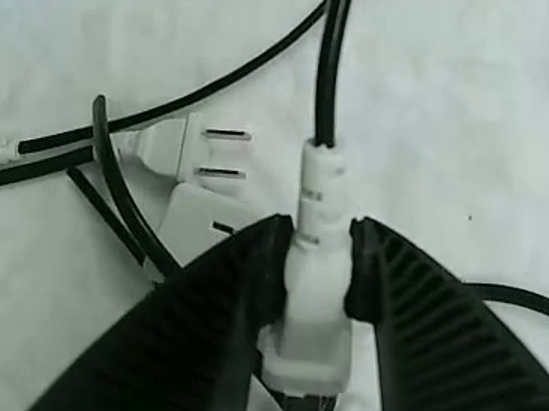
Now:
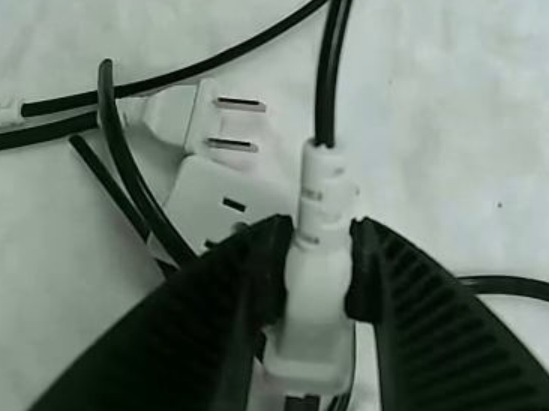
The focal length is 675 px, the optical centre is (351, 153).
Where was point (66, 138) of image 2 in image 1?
[64, 171]
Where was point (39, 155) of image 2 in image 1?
[38, 188]
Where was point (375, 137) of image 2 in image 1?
[355, 161]
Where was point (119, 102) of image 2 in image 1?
[113, 137]
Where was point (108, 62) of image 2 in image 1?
[102, 98]
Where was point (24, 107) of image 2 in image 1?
[21, 144]
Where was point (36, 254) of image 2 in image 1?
[37, 282]
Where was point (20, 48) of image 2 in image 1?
[18, 88]
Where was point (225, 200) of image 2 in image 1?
[215, 224]
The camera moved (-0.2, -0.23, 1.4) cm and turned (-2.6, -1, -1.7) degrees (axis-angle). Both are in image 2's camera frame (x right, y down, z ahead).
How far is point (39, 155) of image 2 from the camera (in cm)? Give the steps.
Same point in image 1: (38, 188)
Lens distortion: small
With the camera's turn undone = (38, 188) rotated by (2.6, 1, 1.7) degrees = (52, 148)
Shift in x = 52 − 39 = 13 px
Pixels from centre = 52 − 351 = -299 px
Depth = (focal length × move right − pixels from centre × move ahead) ÷ shift = (675 × (-0.2) − (-299) × 1.4) ÷ 13 = (-135 − (-418.6)) ÷ 13 = 283.6 ÷ 13 = 21.8 cm
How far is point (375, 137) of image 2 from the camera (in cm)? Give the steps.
Same point in image 1: (355, 161)
Lens distortion: small
With the camera's turn undone = (355, 161) rotated by (2.6, 1, 1.7) degrees = (367, 131)
Shift in x = 367 − 375 = -8 px, too small to triangulate
Depth by eye ≈ 19.7 cm
